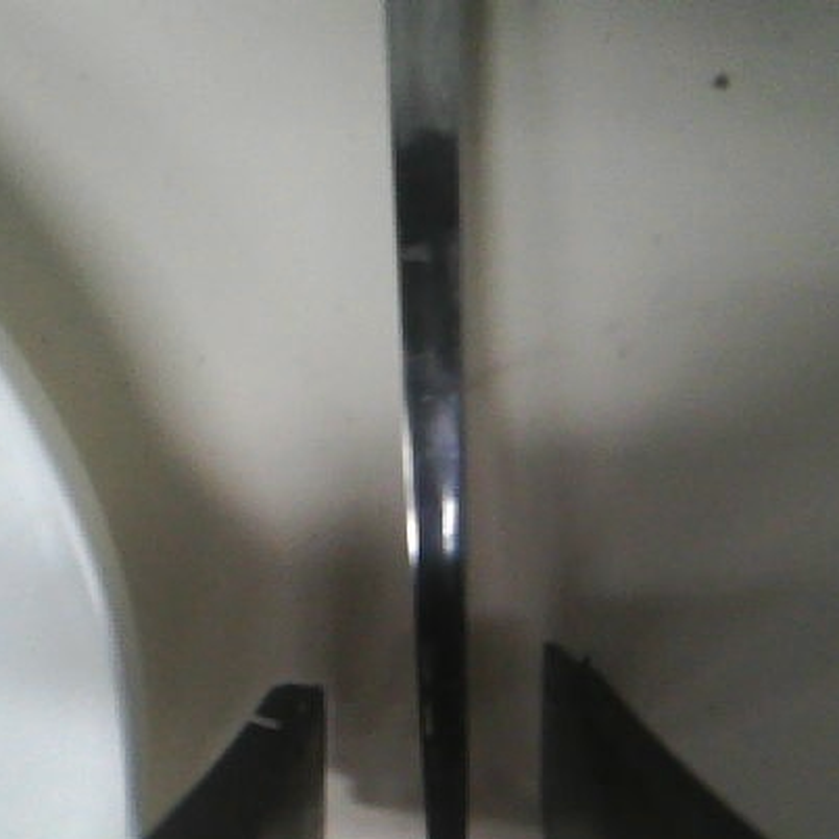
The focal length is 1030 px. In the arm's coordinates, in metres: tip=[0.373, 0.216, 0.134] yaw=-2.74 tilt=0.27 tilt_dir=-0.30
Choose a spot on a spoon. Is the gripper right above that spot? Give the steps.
Spoon: at (428, 53)
Spot straight below the gripper: (463, 719)
Offset right in the picture ~ -0.001 m
Offset up in the picture ~ 0.077 m
Picture right, in the arm's axes = (cos(yaw), sin(yaw)) = (cos(-2.74), sin(-2.74)) = (-0.920, -0.391)
Picture up, in the arm's axes = (-sin(yaw), cos(yaw)) = (0.391, -0.920)
Move = offset right * picture right + offset up * picture up = -0.001 * (-0.920, -0.391) + 0.077 * (0.391, -0.920) = (0.031, -0.070) m
New position = tip + move = (0.373, 0.216) + (0.031, -0.070) = (0.404, 0.146) m
Length of the move = sqrt(0.031**2 + (-0.070)**2) = 0.077 m
Lined up (within 0.02 m)? 0.077 >= 0.02, so no
